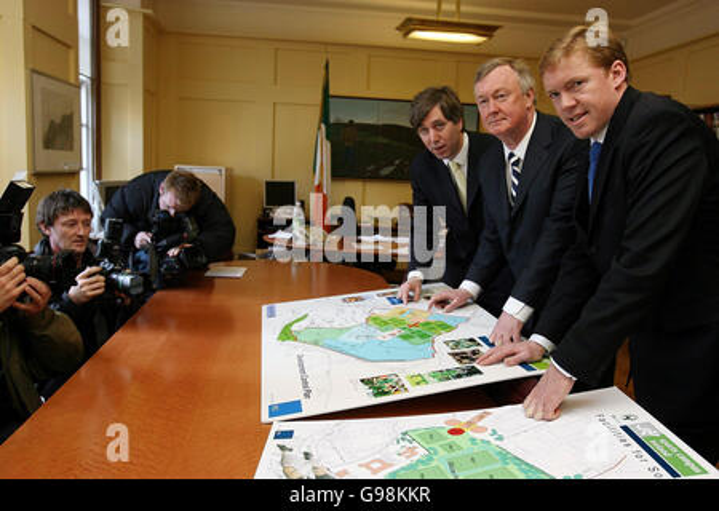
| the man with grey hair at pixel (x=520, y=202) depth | 2.74 m |
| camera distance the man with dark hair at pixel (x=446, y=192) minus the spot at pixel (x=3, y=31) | -1.01 m |
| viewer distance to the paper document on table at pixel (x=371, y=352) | 2.32 m |
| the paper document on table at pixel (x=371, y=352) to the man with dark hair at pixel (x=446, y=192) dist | 1.20 m |
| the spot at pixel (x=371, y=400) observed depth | 2.05 m |
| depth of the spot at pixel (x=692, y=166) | 2.02 m |
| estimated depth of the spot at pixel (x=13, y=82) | 4.44 m |
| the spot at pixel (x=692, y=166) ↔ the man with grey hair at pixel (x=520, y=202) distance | 0.77 m |
